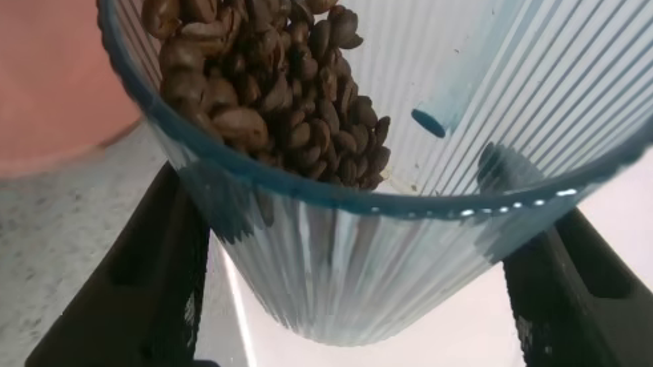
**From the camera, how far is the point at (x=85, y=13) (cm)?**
12.2

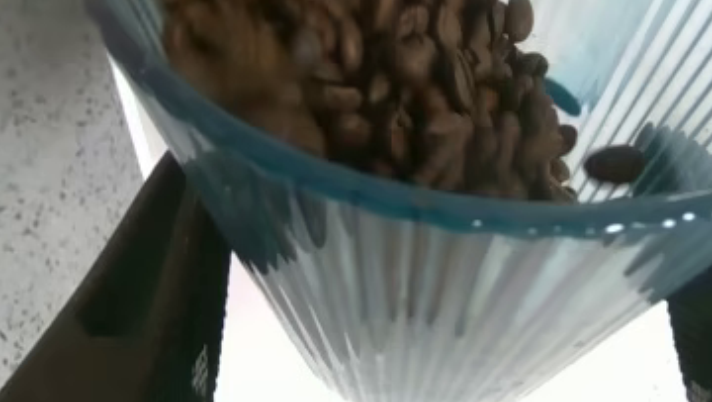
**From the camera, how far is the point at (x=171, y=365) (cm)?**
7.9

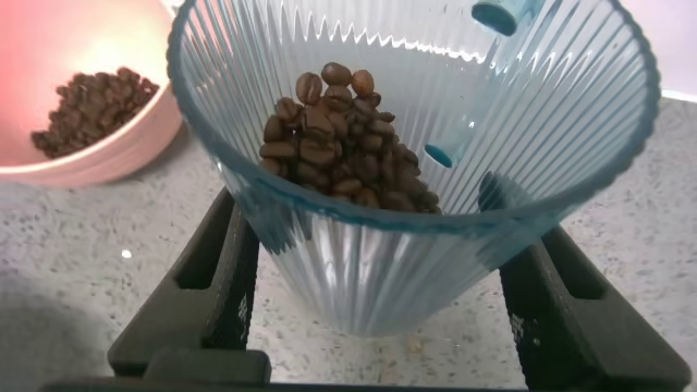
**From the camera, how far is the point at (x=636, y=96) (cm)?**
7.2

